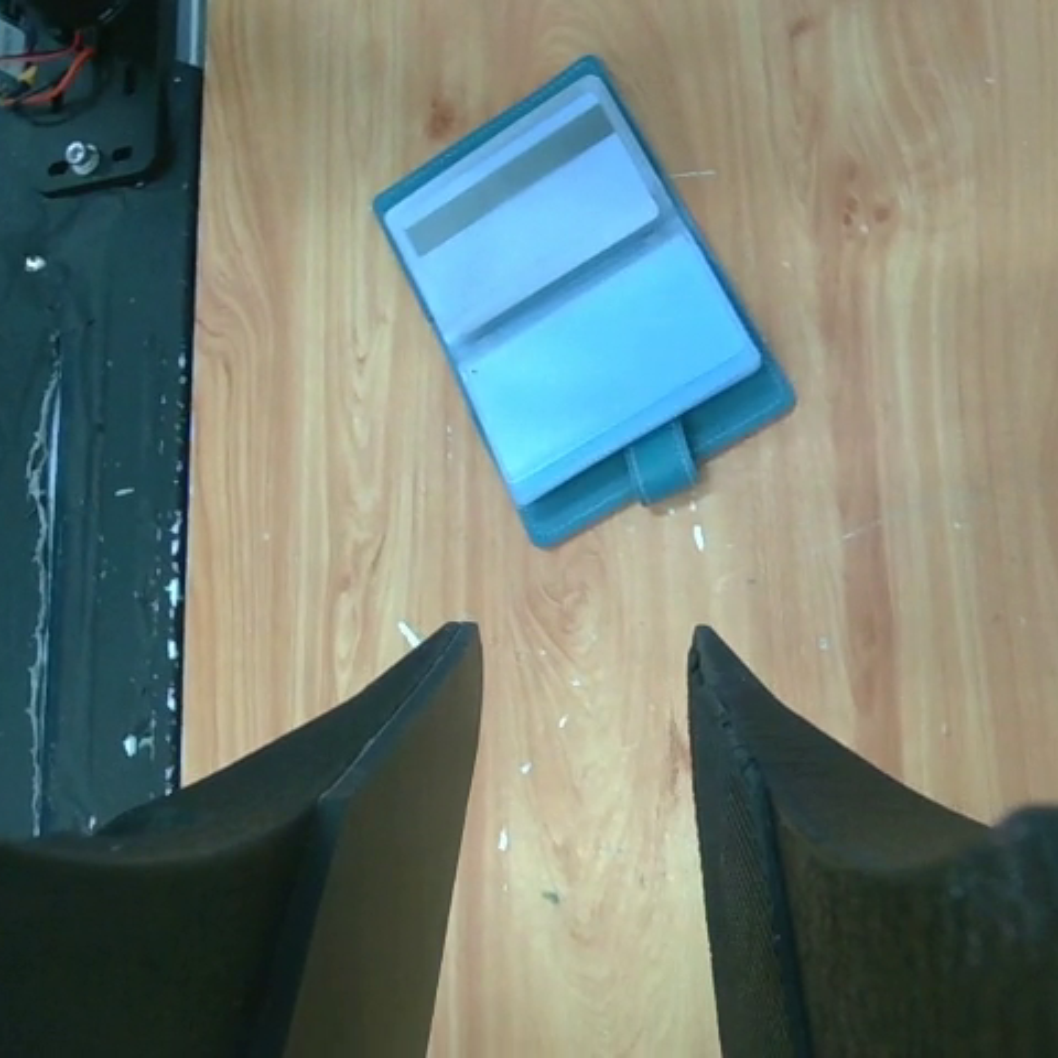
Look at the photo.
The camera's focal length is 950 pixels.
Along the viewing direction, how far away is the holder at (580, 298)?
Somewhere near 335 millimeters.
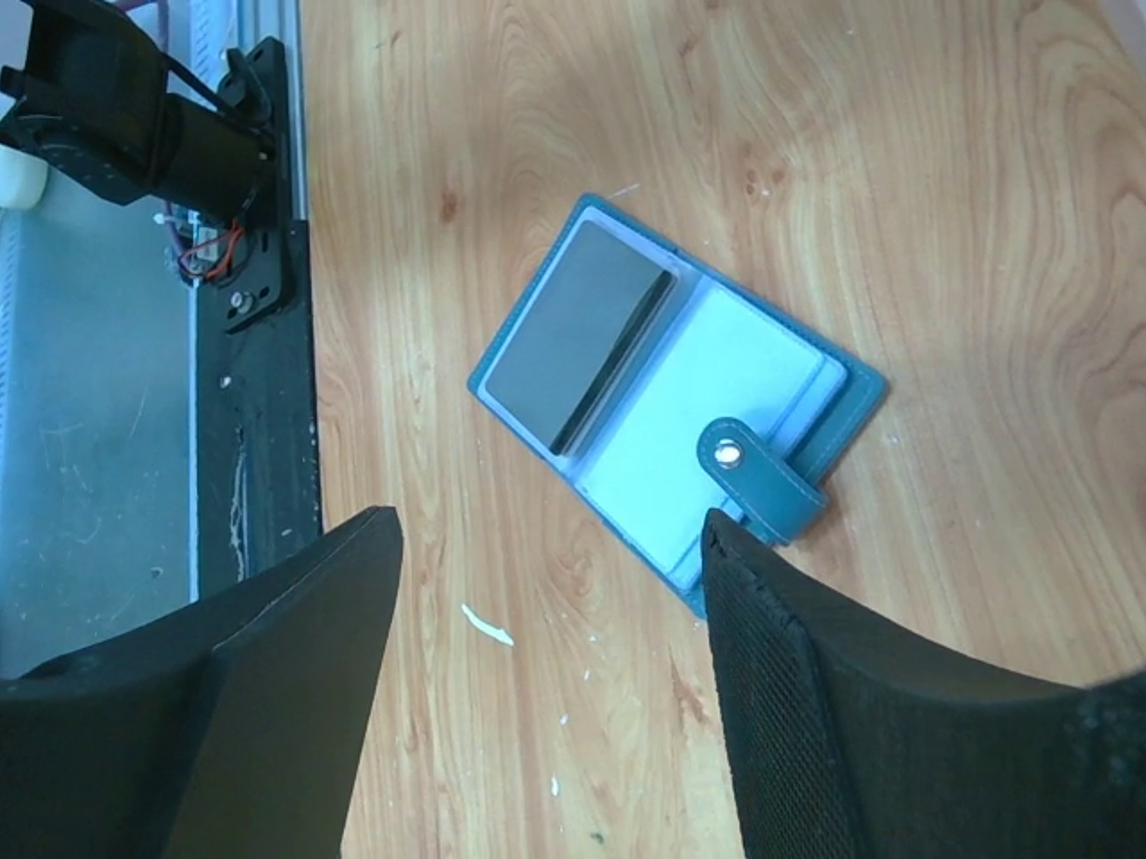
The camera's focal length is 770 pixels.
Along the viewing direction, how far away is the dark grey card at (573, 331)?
Somewhere near 317 millimeters.
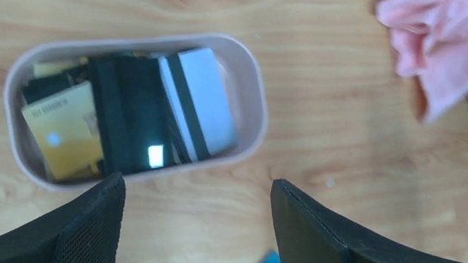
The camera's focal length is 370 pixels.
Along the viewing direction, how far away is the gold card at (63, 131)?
Somewhere near 264 millimeters.
